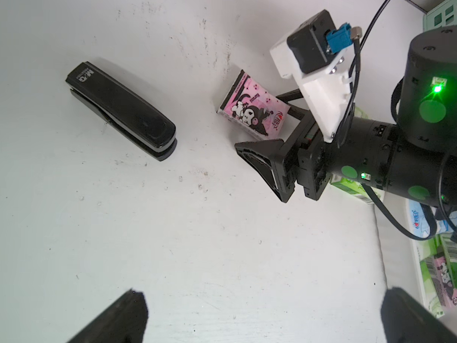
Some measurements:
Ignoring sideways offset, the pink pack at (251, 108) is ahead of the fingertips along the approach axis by 0.23 m.
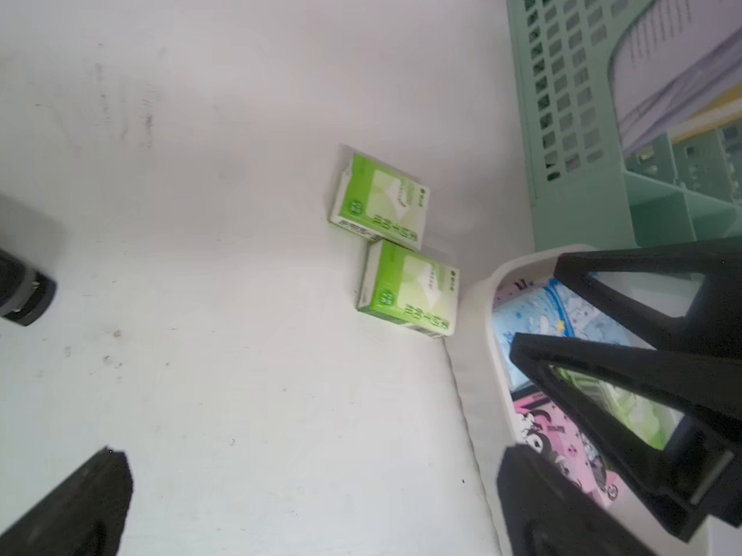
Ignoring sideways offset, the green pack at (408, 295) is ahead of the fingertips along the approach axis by 0.19 m.
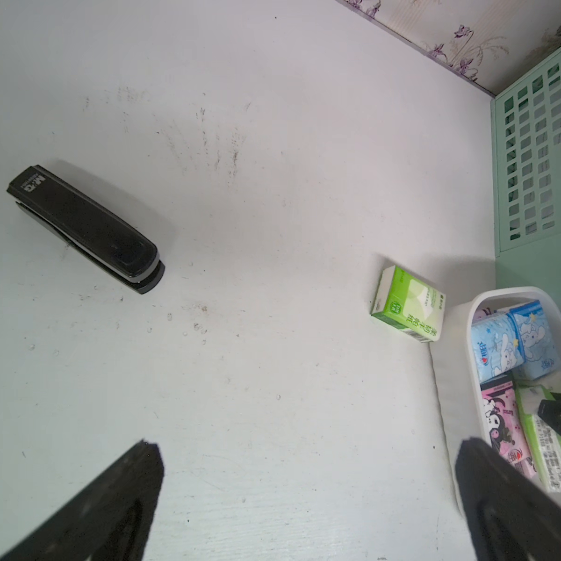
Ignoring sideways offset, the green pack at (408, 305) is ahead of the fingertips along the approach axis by 0.22 m.
